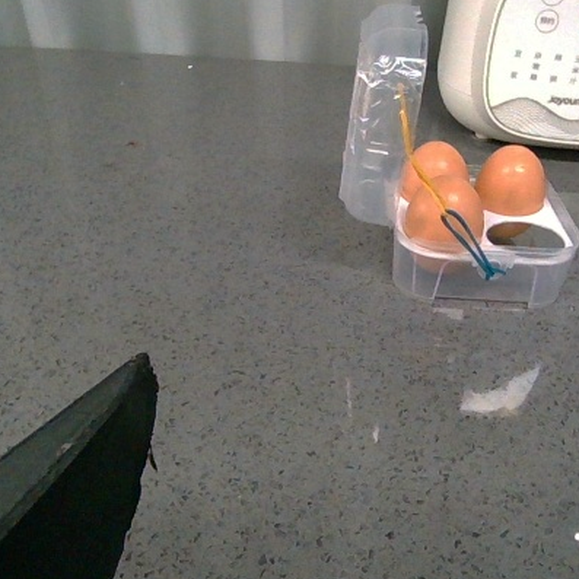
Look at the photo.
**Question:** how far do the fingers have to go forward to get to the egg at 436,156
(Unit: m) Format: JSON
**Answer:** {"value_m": 0.241}

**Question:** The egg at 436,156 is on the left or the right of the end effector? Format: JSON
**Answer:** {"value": "right"}

